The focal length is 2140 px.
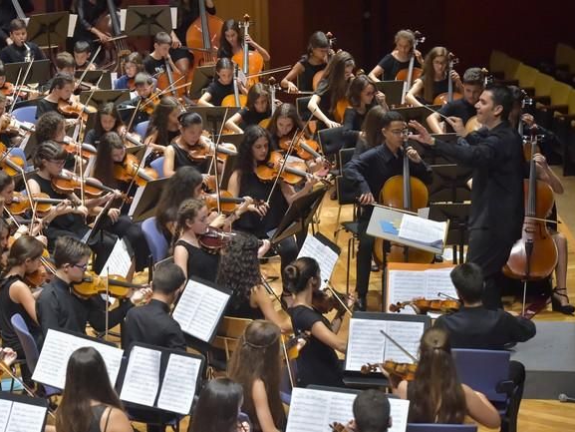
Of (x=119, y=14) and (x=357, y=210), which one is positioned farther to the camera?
(x=119, y=14)

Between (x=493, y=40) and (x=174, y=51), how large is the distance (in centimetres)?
607

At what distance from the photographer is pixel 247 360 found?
8692 mm

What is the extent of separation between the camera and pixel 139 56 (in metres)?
19.5

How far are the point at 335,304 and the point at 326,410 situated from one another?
231 centimetres

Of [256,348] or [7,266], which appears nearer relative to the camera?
[256,348]

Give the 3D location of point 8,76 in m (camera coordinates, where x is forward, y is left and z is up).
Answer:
(19.10, 2.49, 1.24)

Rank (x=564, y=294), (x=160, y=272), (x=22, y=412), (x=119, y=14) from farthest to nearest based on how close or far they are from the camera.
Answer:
1. (x=119, y=14)
2. (x=564, y=294)
3. (x=160, y=272)
4. (x=22, y=412)

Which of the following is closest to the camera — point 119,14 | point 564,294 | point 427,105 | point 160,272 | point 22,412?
point 22,412

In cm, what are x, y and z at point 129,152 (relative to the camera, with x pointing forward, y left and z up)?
(1442, 107, 43)

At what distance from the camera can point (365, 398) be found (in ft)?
24.4

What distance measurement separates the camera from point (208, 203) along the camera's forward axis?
13.3 m

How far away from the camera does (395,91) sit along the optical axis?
17082 mm

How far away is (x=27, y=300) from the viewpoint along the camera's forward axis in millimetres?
10220

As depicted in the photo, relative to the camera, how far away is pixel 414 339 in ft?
30.4

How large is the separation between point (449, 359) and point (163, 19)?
14.0 metres

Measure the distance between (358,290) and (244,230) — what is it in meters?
0.87

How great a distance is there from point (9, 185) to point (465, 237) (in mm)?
2864

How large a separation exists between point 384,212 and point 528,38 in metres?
14.8

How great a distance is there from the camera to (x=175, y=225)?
465 inches

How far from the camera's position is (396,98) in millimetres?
17111

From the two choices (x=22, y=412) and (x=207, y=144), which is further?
(x=207, y=144)

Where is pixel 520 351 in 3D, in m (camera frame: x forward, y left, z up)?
(11.42, -1.24, -0.72)
